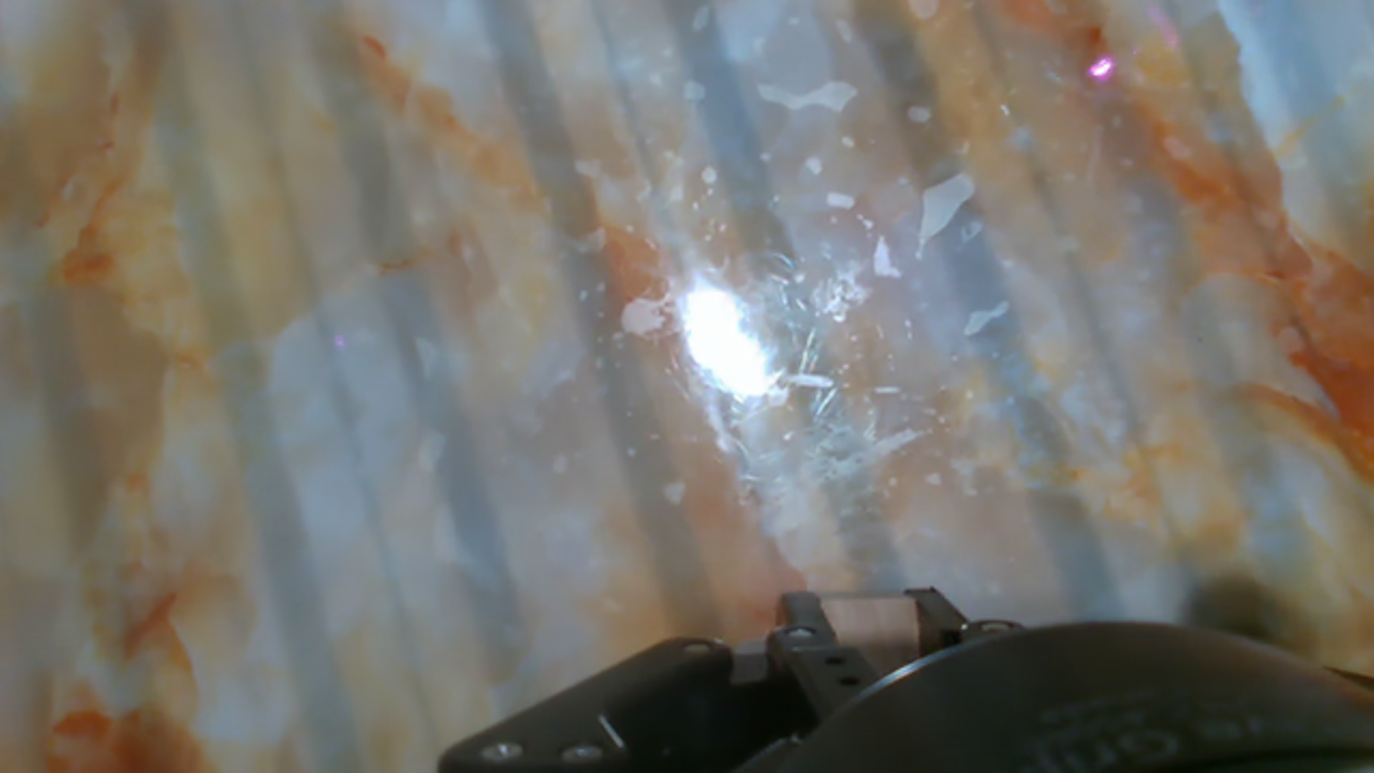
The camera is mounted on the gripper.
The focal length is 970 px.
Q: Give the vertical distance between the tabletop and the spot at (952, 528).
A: Measured up from the tabletop, the spot at (952, 528) is at 0.000 m.
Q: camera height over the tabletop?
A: The camera is 0.236 m above the tabletop.
